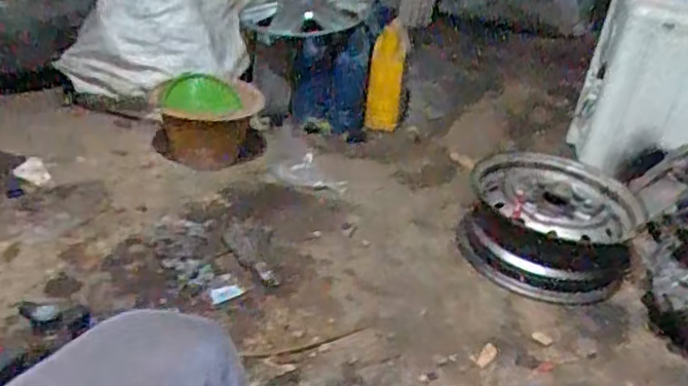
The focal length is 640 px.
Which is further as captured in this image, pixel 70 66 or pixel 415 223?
pixel 70 66

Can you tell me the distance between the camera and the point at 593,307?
4.012 ft

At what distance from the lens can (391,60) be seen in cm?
168.8

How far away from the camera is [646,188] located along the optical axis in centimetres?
149.2

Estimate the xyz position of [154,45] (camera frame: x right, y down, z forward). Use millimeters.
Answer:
(-492, -383, 1657)

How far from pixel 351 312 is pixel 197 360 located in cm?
77.4

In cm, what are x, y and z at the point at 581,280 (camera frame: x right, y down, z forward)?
(45.8, 16.9, 122.9)

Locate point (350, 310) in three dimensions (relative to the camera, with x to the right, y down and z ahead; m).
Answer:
(0.012, 0.214, 1.161)

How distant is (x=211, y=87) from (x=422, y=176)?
56.3cm

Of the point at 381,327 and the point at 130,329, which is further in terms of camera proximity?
the point at 381,327

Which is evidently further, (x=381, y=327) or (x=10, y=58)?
(x=10, y=58)

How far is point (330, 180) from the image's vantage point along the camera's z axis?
1.480 m

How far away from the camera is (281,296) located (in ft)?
3.853

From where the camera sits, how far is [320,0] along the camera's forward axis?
1.692 metres

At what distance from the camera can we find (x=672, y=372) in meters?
1.101

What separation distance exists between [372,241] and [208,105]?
531 millimetres

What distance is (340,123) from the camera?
5.921ft

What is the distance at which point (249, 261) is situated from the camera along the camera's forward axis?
4.047 feet

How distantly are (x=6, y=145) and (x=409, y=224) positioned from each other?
942 mm

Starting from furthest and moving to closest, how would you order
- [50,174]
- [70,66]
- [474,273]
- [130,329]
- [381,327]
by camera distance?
[70,66] > [50,174] > [474,273] > [381,327] > [130,329]

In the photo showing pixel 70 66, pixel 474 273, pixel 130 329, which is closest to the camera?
pixel 130 329

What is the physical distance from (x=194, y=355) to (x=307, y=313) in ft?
2.479

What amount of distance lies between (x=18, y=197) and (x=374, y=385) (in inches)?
32.34
